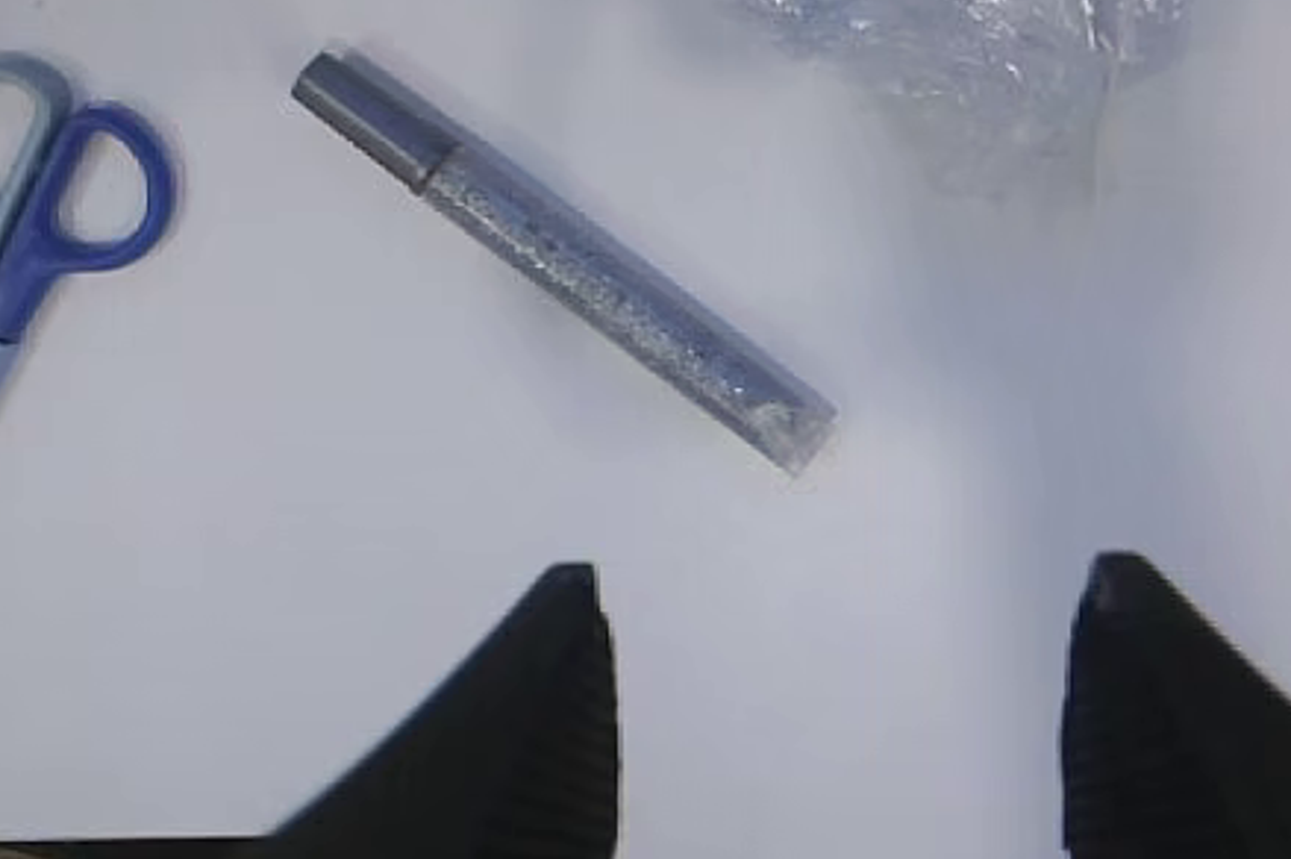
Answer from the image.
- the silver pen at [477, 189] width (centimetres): 1.8
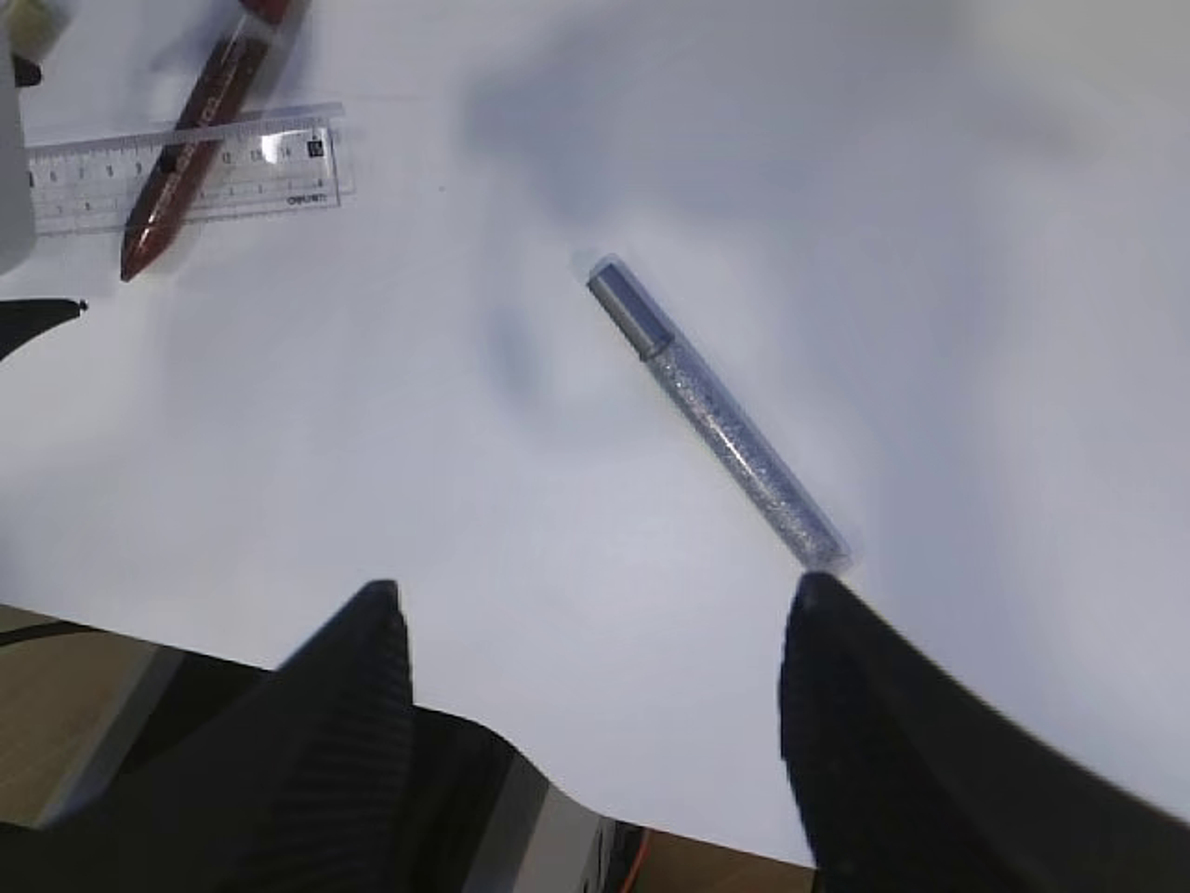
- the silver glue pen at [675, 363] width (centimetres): 1.6
